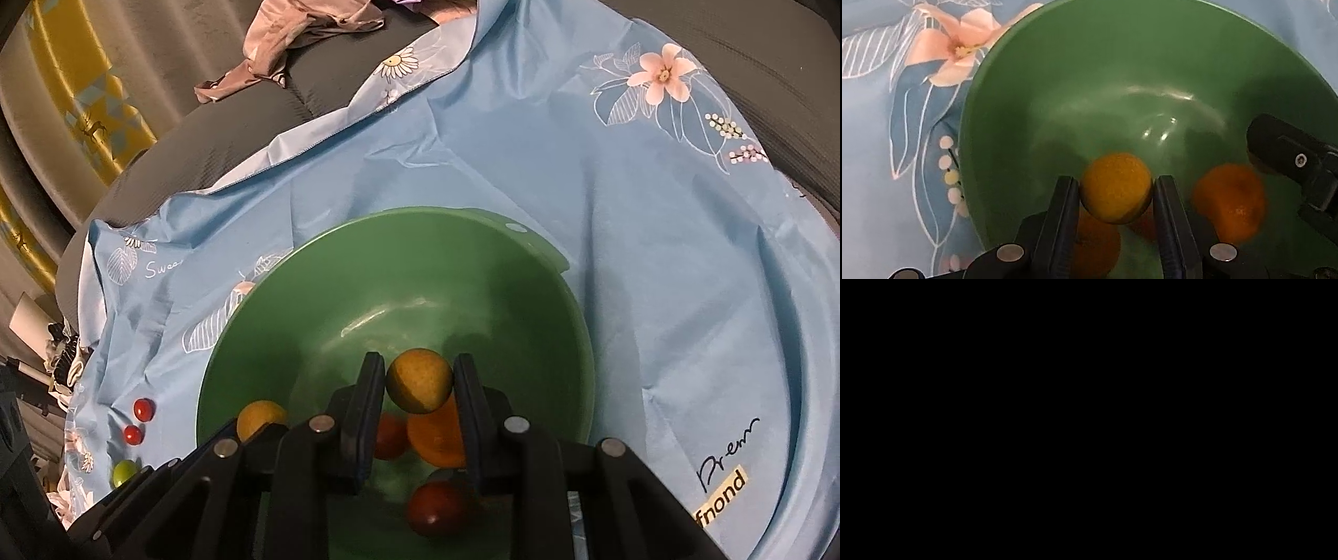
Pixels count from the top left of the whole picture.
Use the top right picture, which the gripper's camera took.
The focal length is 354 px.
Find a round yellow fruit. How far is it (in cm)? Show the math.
Pixel: (1117, 187)
Opposite edges: (1080, 188), (1151, 188)
Size in pixels = 1151 - 1080 = 71 px
True size ≈ 2.3 cm
Distance from the camera = focal length * true size / size in pixels = 354 * 2.3 / 71 = 11.5 cm
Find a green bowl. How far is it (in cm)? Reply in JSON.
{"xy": [1028, 69], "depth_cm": 18.1}
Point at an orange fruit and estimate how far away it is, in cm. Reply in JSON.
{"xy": [1228, 201], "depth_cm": 17.2}
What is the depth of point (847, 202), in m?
0.155
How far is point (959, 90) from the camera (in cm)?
17.6
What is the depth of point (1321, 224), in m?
0.070
